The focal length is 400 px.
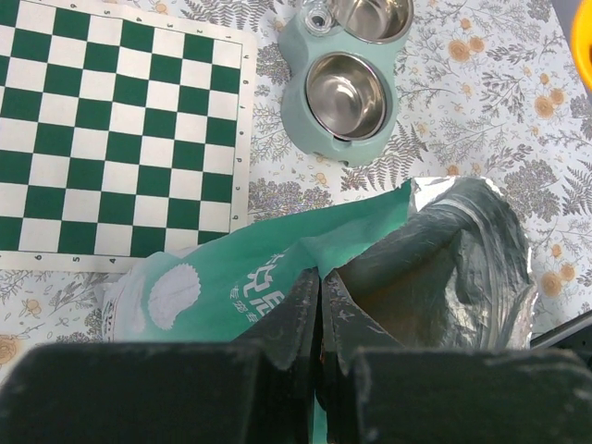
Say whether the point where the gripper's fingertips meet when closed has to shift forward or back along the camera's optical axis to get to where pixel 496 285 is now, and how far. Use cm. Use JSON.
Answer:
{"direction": "forward", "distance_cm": 4.7}

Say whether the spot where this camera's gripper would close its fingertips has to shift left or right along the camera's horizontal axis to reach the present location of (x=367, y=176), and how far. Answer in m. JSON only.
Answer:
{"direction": "right", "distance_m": 0.093}

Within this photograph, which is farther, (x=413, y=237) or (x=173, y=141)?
(x=173, y=141)

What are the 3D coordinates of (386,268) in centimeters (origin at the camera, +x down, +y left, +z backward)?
(2.5, -4.9, -21.3)

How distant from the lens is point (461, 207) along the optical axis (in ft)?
0.669

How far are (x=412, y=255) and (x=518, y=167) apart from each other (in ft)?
1.705

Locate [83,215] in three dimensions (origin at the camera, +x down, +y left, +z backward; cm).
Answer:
(-0.8, 24.0, -46.9)

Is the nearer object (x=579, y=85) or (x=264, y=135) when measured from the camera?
(x=264, y=135)

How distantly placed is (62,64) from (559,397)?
1.923 feet

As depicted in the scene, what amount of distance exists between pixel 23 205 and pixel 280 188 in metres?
0.290

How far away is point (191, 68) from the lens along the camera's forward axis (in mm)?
527

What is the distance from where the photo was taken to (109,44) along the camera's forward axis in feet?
1.670

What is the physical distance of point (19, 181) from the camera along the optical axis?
46.1 cm

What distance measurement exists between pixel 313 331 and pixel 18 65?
1.797 ft

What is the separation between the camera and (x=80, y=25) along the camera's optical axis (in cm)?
50.5

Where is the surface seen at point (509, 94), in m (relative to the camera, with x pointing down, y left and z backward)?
(-0.215, -0.360, -0.643)

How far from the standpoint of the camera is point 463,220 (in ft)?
0.670

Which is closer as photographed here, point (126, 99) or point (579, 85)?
point (126, 99)

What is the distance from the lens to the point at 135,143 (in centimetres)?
49.5

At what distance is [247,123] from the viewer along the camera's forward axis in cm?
53.0

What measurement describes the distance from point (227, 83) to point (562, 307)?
0.608 m

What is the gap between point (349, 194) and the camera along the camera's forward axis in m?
0.548

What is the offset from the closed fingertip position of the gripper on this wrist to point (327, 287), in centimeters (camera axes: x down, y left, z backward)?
(0.0, -0.1, 2.7)

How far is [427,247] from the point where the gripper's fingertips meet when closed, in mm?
87

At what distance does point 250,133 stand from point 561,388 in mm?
522

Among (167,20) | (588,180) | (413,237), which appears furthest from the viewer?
(588,180)

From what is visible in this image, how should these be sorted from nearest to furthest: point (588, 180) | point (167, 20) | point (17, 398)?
1. point (17, 398)
2. point (167, 20)
3. point (588, 180)
